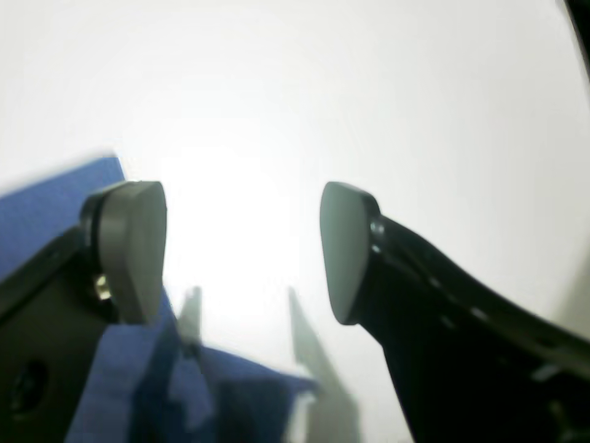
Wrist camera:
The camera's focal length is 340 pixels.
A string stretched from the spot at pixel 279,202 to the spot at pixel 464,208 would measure 0.14 metres.
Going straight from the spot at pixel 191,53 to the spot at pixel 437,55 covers 0.21 metres.
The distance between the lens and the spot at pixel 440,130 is 0.28 metres.
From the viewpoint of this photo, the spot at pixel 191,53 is 0.26 metres away.
